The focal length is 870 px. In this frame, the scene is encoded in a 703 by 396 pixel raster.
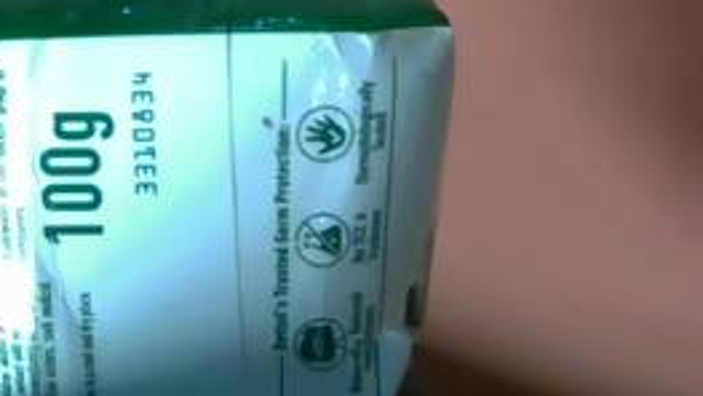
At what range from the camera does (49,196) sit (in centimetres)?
6.4

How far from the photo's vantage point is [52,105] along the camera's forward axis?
61 mm

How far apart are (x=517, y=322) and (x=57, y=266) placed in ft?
0.664

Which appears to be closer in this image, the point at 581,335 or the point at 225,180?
the point at 225,180

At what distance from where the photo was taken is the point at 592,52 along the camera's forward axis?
25.4 centimetres

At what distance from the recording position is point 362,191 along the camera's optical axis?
67mm

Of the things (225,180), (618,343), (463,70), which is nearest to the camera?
(225,180)

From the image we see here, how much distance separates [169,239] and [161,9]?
0.018 m

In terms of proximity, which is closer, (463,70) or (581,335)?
(581,335)

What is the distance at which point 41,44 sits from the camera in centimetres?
5.9

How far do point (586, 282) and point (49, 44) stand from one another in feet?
0.684

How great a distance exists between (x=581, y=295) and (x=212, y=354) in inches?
7.51

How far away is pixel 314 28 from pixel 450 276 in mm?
209

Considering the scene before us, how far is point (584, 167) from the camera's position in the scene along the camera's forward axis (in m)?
0.252

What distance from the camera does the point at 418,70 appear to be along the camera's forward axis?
64 mm

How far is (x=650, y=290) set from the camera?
241mm

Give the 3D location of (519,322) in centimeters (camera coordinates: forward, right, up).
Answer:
(25.5, 4.4, -3.3)

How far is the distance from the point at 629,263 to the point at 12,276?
20.2cm

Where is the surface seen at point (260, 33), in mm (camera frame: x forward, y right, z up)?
(61, -6, 12)

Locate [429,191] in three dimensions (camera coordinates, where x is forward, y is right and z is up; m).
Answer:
(0.069, 0.006, 0.001)

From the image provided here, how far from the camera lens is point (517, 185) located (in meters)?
0.259

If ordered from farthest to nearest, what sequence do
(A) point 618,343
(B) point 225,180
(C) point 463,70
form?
(C) point 463,70
(A) point 618,343
(B) point 225,180
